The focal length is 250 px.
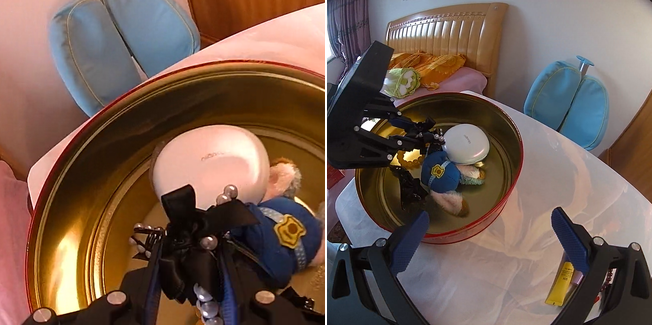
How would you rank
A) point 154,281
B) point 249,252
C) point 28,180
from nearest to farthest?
point 154,281 < point 249,252 < point 28,180

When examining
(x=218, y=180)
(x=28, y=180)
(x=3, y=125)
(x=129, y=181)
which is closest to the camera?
(x=218, y=180)

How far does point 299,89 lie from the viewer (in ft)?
0.549

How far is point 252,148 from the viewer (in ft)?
0.542

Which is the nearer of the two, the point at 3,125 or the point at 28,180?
the point at 28,180

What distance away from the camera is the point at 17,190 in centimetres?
80.0

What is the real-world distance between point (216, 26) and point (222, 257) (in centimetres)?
113.0

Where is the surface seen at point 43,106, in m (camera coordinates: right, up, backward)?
(-0.532, 0.259, -0.982)

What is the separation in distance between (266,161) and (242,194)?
0.112 ft

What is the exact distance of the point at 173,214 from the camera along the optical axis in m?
0.108

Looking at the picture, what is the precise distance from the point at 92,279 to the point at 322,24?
52.8 cm

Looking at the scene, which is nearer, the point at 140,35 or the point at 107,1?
the point at 107,1

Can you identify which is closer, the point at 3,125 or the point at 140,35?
the point at 140,35

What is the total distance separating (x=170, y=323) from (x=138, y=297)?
0.111 metres

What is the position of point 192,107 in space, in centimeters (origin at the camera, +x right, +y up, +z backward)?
(2.6, 5.1, -21.9)

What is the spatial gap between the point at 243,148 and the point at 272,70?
6.9 cm

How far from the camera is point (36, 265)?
14.0cm

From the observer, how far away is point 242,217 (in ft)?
0.353

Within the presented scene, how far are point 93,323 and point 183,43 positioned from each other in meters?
0.775

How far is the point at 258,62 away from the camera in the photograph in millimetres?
169

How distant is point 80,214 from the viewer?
0.199 m

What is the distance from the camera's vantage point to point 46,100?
3.206 ft

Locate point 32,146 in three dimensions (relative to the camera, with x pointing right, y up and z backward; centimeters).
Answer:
(-62.5, 9.2, -105.9)
